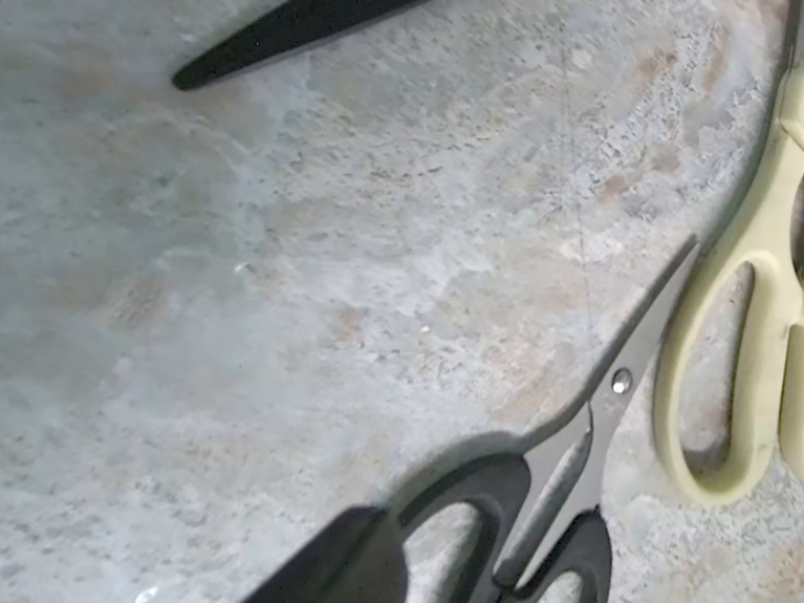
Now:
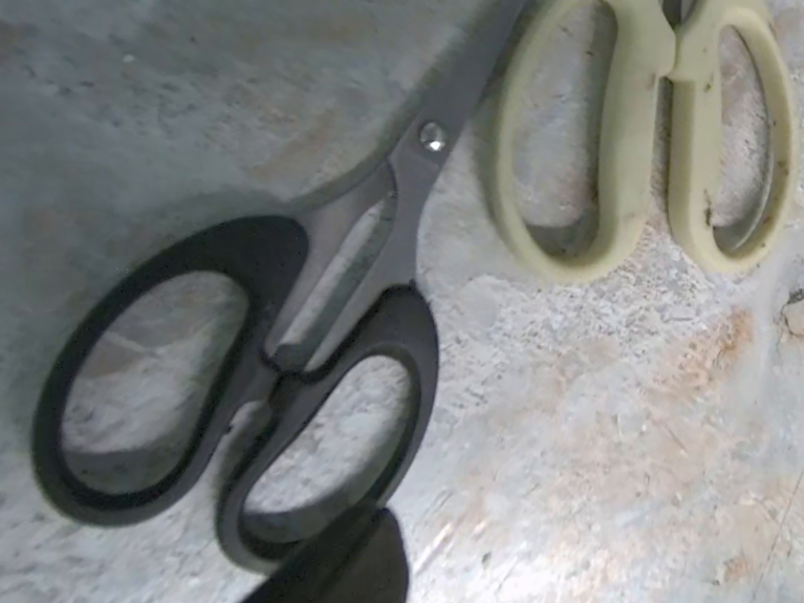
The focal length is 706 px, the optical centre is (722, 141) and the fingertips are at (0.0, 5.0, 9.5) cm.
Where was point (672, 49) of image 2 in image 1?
[799, 303]
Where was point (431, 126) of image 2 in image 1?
[621, 373]
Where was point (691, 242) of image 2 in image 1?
[799, 465]
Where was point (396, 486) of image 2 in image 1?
out of view
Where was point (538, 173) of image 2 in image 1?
[688, 404]
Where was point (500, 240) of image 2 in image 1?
[659, 466]
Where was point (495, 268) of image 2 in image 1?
[650, 489]
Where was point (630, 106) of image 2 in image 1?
[767, 353]
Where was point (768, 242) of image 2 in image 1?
out of view
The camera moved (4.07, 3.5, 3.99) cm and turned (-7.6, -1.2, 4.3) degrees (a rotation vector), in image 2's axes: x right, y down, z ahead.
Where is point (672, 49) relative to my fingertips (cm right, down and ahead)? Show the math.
In image 1: (799, 303)
Lens distortion: small, but non-square pixels can throw off triangulation
Depth: about 16.7 cm
Right of the camera: about -1.2 cm
Down from the camera: about -2.0 cm
From the fingertips = (right, down, depth) - fingertips = (-1.2, -2.0, 16.7) - (0.0, 5.0, 9.5) = (-1.2, -7.0, 7.2) cm
Is that point where the fingertips would close? no
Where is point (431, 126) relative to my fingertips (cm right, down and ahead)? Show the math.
In image 1: (621, 373)
Lens distortion: small
Corrected for the turn = (621, 373) rotated by (7.6, 1.2, -4.3) degrees = (653, 279)
Disparity in x = 653 - 431 = 222 px
Pixels from centre = 653 - 722 = -69 px
Depth = (focal length * move right - pixels from centre * move ahead) / disparity = (706 * 4.07 - (-69) * 3.99) / 222 = (2873.42 - (-275.31)) / 222 = 3148.73 / 222 = 14.2 cm
Right of the camera = (x - centre x) * depth / focal length = (431 - 722) * 14.2 / 706 = -5.9 cm
Down from the camera = (y - centre y) * depth / focal length = (126 - 141) * 14.2 / 706 = -0.3 cm
From the fingertips = (right, down, depth) - fingertips = (-5.9, -0.3, 14.2) - (0.0, 5.0, 9.5) = (-5.9, -5.3, 4.7) cm
Is that point where the fingertips would close? no
